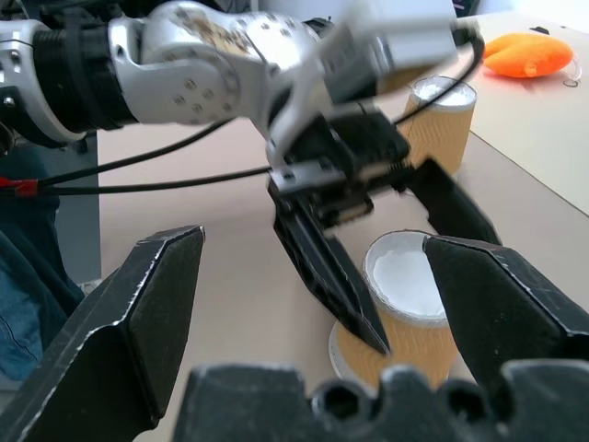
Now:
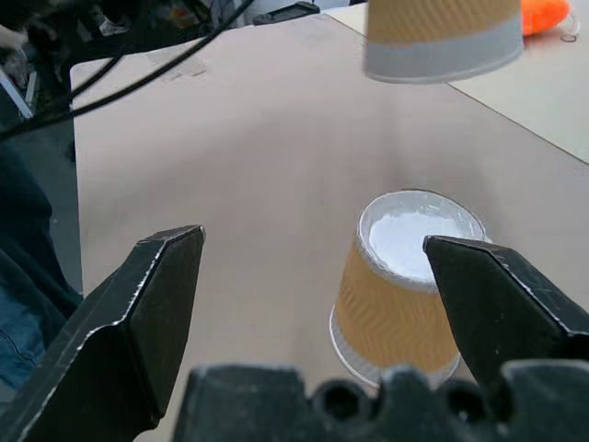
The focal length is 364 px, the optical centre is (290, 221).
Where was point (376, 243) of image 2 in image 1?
[379, 278]
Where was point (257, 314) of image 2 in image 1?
[262, 328]
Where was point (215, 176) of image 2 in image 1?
[229, 191]
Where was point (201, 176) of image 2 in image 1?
[215, 190]
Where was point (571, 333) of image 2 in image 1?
on the gripper
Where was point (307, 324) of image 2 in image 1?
[308, 342]
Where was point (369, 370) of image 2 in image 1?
hidden
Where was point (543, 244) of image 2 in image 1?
hidden
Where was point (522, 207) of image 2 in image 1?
[514, 246]
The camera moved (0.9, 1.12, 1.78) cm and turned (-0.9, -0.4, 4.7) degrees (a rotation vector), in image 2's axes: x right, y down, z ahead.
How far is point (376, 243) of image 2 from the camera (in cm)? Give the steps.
In image 1: (379, 278)
Lens distortion: small
With the camera's turn undone = (379, 278) rotated by (0.9, 0.4, -4.7) degrees = (386, 265)
Parallax in y = 265 - 243 = 22 px
Pixels from centre = 265 - 221 = 44 px
Depth = (focal length × move down - pixels from centre × move ahead) / parallax = (364 × 1.12 - 44 × 1.78) / 22 = (407.68 - 78.32) / 22 = 329.36 / 22 = 15.0 cm
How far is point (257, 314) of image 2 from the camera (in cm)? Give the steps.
In image 1: (262, 328)
Lens distortion: small
With the camera's turn undone = (262, 328) rotated by (0.9, 0.4, -4.7) degrees = (273, 324)
Parallax in x = 273 - 257 = 16 px
Pixels from centre = 273 - 290 = -17 px
Depth = (focal length × move right - pixels from centre × move ahead) / parallax = (364 × 0.9 - (-17) × 1.78) / 16 = (327.6 - (-30.26)) / 16 = 357.86 / 16 = 22.4 cm
